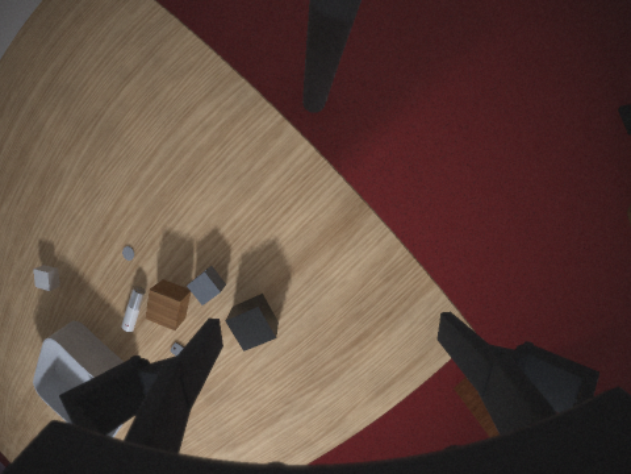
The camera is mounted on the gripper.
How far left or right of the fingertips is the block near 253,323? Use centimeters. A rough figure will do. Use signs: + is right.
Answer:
-7
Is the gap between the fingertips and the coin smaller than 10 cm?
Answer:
No
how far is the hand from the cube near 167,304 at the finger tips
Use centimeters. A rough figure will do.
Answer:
25
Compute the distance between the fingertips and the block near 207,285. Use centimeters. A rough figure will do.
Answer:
22
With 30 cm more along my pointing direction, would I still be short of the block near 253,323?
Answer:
No
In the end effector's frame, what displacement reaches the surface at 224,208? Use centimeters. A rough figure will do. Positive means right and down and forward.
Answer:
(-11, -4, +21)
